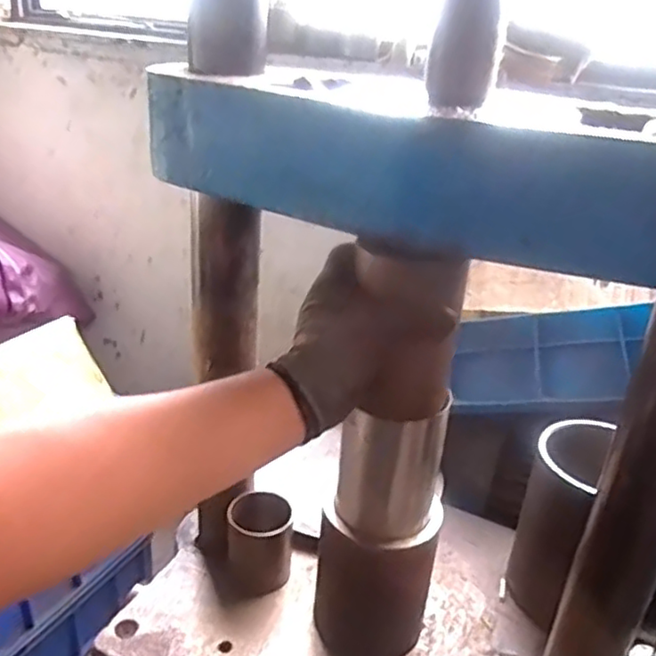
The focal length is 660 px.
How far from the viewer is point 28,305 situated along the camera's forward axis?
51.45 inches

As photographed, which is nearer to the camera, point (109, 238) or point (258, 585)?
point (258, 585)

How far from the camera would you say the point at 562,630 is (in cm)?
59.0

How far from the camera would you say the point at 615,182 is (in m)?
0.380

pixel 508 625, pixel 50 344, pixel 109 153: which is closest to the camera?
pixel 508 625

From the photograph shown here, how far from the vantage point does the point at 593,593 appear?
563 mm

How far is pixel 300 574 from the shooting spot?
730 mm

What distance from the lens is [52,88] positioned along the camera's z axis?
1354mm

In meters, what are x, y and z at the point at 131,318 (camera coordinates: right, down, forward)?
(-0.447, -0.022, 1.502)

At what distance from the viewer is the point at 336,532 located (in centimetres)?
64.3

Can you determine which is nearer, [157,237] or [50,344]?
[50,344]

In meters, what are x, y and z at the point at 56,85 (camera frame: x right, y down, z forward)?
(-0.551, -0.493, 1.348)

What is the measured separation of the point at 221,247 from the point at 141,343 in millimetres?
944

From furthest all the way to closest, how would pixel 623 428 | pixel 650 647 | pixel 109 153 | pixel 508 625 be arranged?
pixel 109 153 → pixel 508 625 → pixel 650 647 → pixel 623 428

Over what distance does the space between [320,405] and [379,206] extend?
0.142m

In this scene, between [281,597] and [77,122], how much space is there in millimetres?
1079

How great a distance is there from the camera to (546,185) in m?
0.394

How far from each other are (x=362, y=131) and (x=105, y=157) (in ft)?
3.589

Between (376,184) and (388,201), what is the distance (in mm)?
14

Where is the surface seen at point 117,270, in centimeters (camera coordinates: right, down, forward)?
(-47.0, -12.9, 147.4)

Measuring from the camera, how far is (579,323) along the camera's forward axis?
2.636ft

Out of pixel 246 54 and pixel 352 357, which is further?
pixel 246 54

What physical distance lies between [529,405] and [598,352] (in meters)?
0.109
